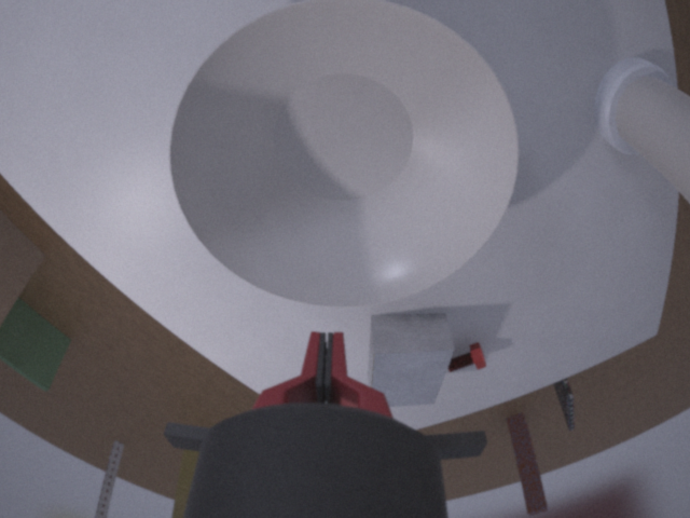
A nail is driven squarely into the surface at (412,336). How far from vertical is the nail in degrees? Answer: approx. 90 deg
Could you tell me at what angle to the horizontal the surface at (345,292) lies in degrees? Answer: approx. 66 deg
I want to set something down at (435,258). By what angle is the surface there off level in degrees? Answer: approx. 60 deg
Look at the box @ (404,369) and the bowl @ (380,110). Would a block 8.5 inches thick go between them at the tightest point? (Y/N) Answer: N
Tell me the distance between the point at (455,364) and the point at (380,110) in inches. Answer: approx. 13.6 inches
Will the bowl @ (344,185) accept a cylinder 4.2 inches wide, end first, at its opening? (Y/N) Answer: Y
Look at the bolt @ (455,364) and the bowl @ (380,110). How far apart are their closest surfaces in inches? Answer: approx. 8.4 inches
